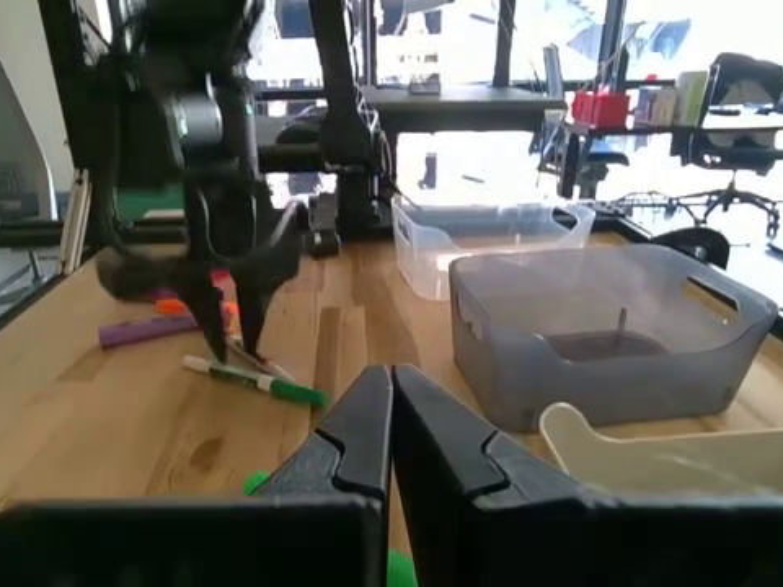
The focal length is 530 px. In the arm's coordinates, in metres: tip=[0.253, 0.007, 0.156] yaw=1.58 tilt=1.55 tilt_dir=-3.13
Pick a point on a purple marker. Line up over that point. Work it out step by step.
Purple marker: at (118, 335)
Spot straight below the gripper: below the image
Error right in the image ≈ -0.225 m
Error up in the image ≈ 0.337 m
Image right, in the arm's axes = (cos(yaw), sin(yaw)) = (cos(1.58), sin(1.58)) = (-0.009, 1.000)
Image up, in the arm's axes = (-sin(yaw), cos(yaw)) = (-1.000, -0.009)
Move = error right × image right + error up × image up = -0.225 × (-0.009, 1.000) + 0.337 × (-1.000, -0.009) = (-0.335, -0.228) m
Target = tip + move = (0.253, 0.007) + (-0.335, -0.228) = (-0.082, -0.221) m
Distance to move = √((-0.335)² + (-0.228)²) = 0.405 m
Lined up to begin with (within 0.02 m)? 0.405 ≥ 0.02, so no
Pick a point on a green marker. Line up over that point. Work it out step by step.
Green marker: at (299, 393)
Spot straight below the gripper: below the image
Error right in the image ≈ -0.053 m
Error up in the image ≈ 0.250 m
Image right, in the arm's axes = (cos(yaw), sin(yaw)) = (cos(1.58), sin(1.58)) = (-0.009, 1.000)
Image up, in the arm's axes = (-sin(yaw), cos(yaw)) = (-1.000, -0.009)
Move = error right × image right + error up × image up = -0.053 × (-0.009, 1.000) + 0.250 × (-1.000, -0.009) = (-0.250, -0.055) m
Target = tip + move = (0.253, 0.007) + (-0.250, -0.055) = (0.003, -0.048) m
Distance to move = √((-0.250)² + (-0.055)²) = 0.256 m
Lined up to begin with (within 0.02 m)? 0.256 ≥ 0.02, so no
